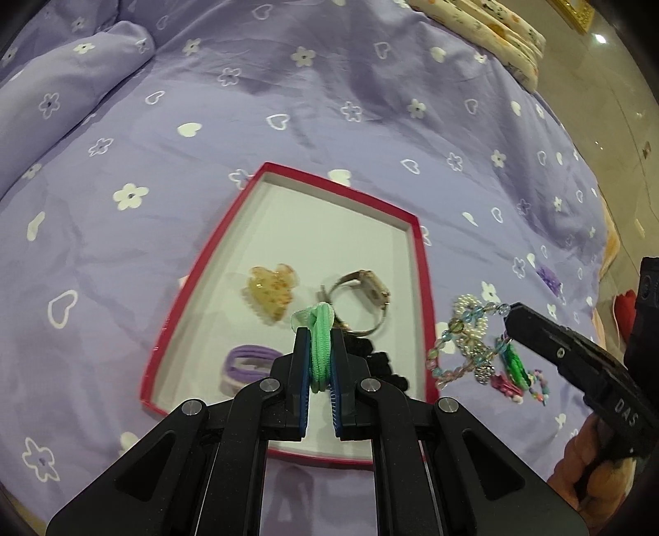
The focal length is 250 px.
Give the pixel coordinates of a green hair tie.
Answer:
(320, 346)

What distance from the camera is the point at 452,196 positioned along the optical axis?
0.407m

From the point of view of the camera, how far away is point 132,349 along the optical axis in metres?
0.145

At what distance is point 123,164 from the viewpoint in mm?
235

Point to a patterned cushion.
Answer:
(494, 32)

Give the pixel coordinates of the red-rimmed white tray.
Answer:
(416, 247)

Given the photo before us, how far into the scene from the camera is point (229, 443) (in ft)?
0.171

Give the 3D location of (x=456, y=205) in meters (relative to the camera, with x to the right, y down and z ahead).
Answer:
(0.251, -0.120, 0.401)

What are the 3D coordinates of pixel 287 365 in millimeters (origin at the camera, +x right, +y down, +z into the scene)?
(-12, 36, 93)

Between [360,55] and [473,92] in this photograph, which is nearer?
[360,55]

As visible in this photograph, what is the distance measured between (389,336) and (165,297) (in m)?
0.201

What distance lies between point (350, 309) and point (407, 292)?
0.076 metres

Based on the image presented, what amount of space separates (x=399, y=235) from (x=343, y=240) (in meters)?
0.089

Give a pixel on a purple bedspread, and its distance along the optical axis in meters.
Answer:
(288, 103), 0.364 meters

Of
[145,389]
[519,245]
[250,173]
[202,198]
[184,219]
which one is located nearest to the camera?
[145,389]

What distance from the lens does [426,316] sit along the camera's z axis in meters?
0.232

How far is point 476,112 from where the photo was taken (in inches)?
15.97

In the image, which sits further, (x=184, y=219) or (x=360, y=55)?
(x=360, y=55)

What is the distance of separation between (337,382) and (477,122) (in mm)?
614

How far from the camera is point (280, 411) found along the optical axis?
0.071m

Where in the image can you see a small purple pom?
(550,278)

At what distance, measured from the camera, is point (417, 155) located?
42.3 cm

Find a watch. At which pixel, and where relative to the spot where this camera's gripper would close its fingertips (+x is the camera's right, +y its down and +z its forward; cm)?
(363,295), offset (4.4, -1.1, 11.6)
